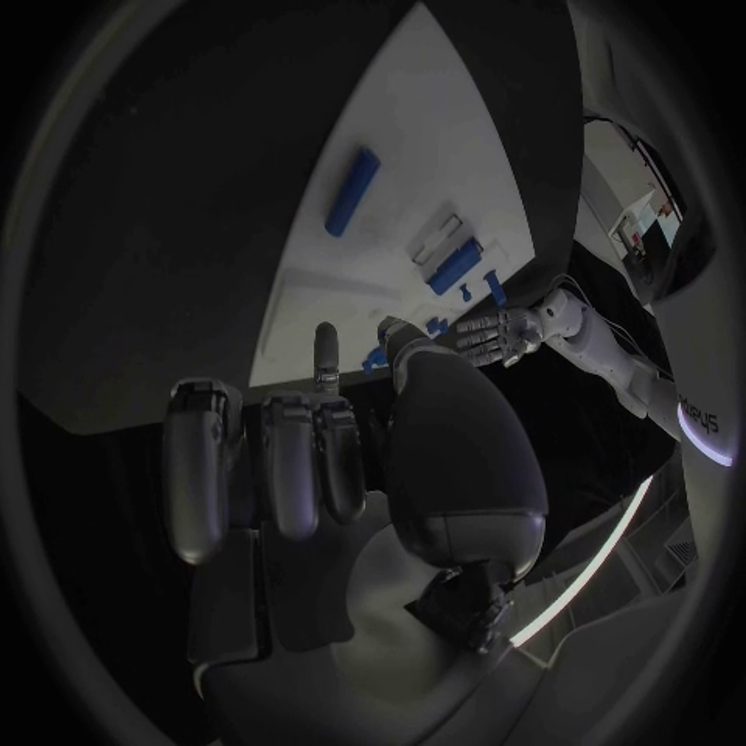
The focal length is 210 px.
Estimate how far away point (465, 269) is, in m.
0.19
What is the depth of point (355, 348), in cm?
33.2
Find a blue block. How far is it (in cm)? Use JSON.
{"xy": [366, 163], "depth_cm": 9.4}
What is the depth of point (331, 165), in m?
0.10
